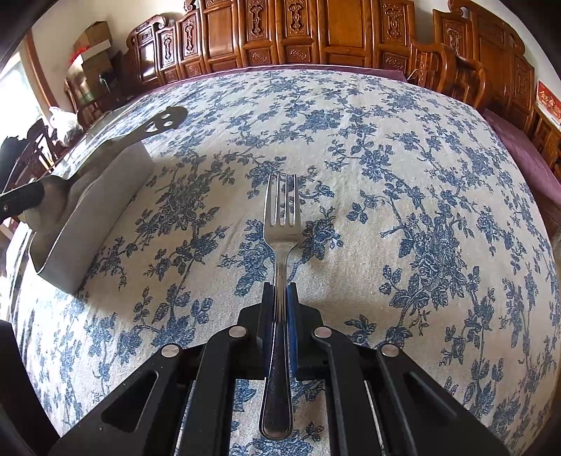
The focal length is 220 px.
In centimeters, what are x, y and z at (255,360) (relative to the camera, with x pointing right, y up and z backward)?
(-0.9, -4.4, -6.8)

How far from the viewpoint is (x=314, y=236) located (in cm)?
15.4

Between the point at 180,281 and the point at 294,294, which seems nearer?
the point at 294,294

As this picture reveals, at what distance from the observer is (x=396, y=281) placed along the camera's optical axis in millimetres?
127

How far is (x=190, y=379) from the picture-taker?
6.3 cm

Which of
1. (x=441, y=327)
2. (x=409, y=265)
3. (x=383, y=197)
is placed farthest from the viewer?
(x=383, y=197)

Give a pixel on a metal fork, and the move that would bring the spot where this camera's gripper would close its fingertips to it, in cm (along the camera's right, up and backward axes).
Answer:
(282, 236), offset (0.1, 3.7, -2.1)

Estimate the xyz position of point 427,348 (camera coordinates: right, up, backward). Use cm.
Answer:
(9.3, -7.0, -9.8)

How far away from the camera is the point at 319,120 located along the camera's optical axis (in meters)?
0.24

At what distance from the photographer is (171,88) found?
1.636 ft

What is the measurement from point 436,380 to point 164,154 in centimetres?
36.8

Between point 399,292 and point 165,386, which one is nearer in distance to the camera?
point 165,386

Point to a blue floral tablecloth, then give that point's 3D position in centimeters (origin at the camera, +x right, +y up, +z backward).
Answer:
(403, 175), at (11.9, 5.8, -17.6)

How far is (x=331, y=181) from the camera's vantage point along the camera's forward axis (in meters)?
0.18

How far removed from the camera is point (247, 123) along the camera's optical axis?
26.2 cm

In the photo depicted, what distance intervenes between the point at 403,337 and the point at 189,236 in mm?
176

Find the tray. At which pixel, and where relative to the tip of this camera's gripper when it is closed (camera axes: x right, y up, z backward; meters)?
(98, 210), offset (-0.193, 0.064, -0.040)

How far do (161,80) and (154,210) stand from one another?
1.64m

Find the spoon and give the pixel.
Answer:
[165,123]

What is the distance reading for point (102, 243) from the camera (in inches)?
7.15

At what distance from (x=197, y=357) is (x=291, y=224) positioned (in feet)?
0.36
